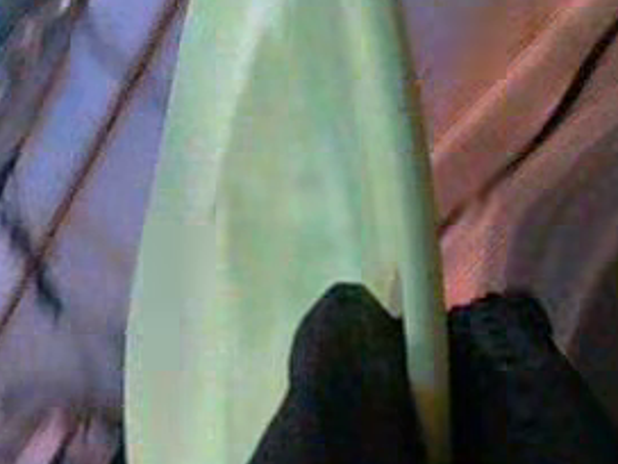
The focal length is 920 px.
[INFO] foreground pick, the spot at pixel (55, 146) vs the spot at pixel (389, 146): spot at pixel (389, 146)
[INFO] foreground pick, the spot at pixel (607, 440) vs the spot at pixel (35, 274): spot at pixel (607, 440)
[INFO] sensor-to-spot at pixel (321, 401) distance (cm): 7.4
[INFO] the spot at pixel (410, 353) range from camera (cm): 8.0
